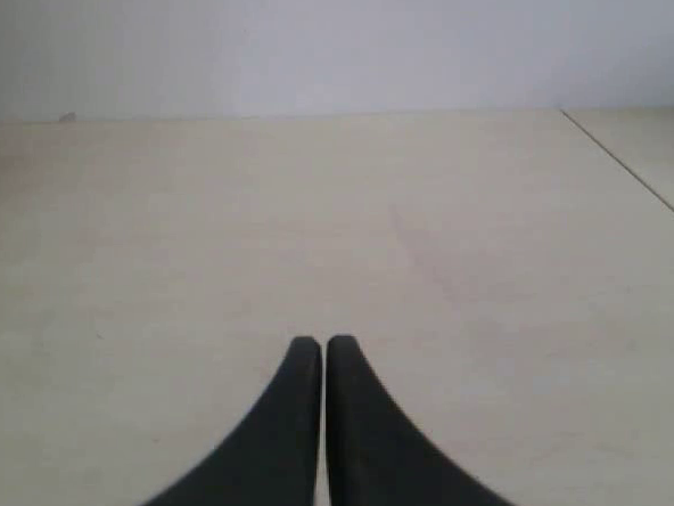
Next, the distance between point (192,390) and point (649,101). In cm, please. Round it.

66

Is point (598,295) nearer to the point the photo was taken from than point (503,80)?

yes

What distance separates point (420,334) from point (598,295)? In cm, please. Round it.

14

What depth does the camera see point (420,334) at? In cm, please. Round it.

38

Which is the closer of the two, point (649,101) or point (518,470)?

point (518,470)

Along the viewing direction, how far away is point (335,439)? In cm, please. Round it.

9

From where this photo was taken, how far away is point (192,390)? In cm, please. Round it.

34

